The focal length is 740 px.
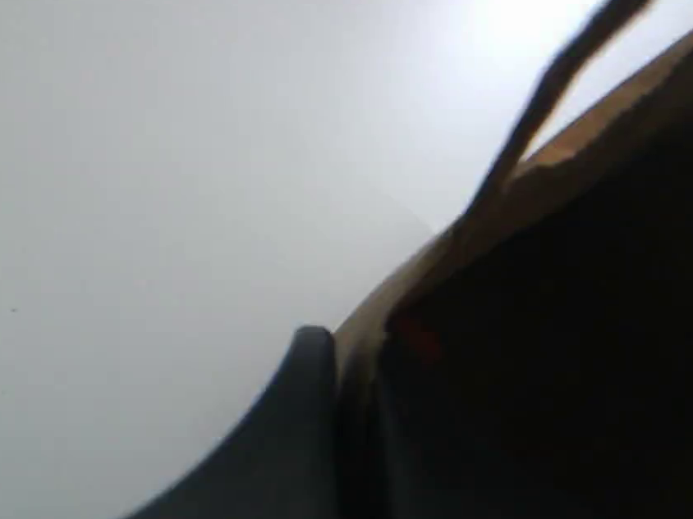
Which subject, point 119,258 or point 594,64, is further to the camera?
point 594,64

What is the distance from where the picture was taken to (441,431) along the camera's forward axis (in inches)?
3.36

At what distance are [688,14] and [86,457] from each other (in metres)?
0.489

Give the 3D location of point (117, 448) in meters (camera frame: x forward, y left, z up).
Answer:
(0.361, 0.109, -0.090)

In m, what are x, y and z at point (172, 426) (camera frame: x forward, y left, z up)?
(0.370, 0.085, -0.082)

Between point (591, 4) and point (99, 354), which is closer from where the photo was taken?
point (99, 354)

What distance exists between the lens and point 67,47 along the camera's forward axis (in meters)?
0.412

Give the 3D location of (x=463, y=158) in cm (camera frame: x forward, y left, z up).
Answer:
(45.2, -7.2, 6.2)

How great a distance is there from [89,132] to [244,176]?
87 mm

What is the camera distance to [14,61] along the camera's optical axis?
402 mm

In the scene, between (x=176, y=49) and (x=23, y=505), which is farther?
(x=176, y=49)

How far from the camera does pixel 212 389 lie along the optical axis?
14.92 inches

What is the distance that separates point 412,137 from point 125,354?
0.682ft

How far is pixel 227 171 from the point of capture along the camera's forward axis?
0.413 metres

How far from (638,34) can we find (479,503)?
51.6cm

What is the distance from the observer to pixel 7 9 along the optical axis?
41.0cm

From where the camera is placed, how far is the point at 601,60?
0.499m

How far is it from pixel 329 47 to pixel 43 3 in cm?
16.8

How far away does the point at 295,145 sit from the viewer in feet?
1.402

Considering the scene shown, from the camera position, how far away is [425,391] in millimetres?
96

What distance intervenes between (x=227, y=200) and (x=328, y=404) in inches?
12.69
